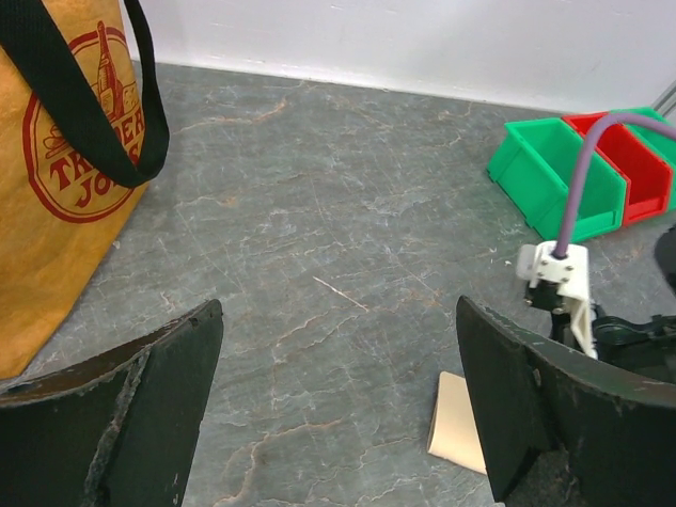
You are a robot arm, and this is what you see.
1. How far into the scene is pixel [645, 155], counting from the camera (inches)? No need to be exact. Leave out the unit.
25
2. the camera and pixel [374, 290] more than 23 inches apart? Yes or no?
no
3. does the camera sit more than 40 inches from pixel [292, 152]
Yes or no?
no
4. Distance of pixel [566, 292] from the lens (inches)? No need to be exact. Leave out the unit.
10
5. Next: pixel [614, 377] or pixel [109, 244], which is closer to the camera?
pixel [614, 377]
